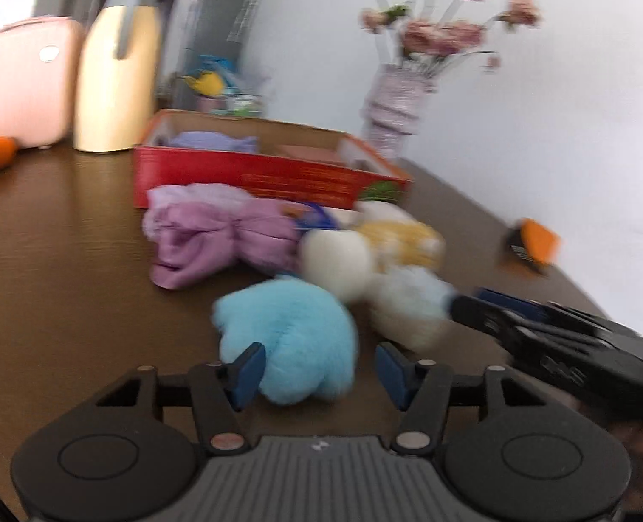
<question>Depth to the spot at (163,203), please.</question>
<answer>252 millimetres.</answer>
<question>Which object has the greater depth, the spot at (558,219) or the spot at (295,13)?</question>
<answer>The spot at (295,13).</answer>
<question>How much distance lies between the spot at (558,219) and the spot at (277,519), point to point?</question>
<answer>741 millimetres.</answer>
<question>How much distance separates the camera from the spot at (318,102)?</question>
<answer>1412 millimetres.</answer>
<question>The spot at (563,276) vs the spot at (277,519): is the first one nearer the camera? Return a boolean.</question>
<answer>False</answer>
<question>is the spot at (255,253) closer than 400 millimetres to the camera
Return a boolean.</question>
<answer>True</answer>
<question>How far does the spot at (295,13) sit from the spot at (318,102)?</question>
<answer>838 millimetres.</answer>
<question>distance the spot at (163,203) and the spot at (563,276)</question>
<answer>679 millimetres.</answer>
